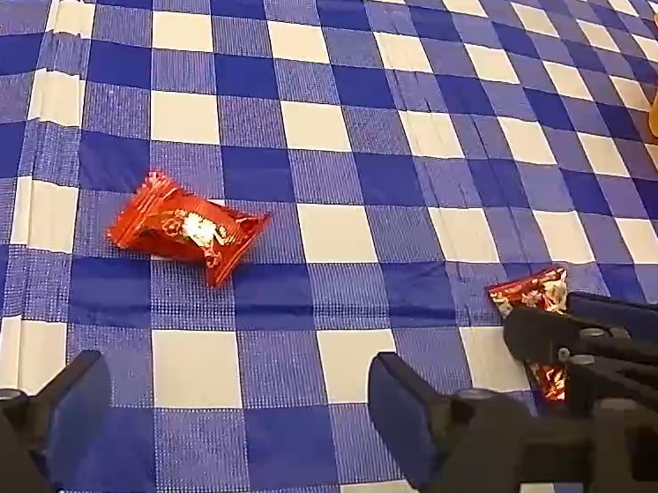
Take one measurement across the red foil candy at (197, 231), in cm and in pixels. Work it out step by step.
Actual size ~ 4.5 cm
Endpoints: (126, 202), (244, 251)
Size in pixels = sqrt((244 - 126)**2 + (251 - 202)**2) = 128 px
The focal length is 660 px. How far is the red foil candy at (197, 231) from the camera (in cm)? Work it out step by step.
Distance from the camera = focal length * actual size / size in pixels = 660 * 4.5 / 128 = 23.2 cm
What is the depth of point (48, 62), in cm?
27.6
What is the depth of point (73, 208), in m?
0.236
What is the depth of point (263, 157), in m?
0.268
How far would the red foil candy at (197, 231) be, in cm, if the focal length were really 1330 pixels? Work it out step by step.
Distance from the camera = focal length * actual size / size in pixels = 1330 * 4.5 / 128 = 46.8 cm
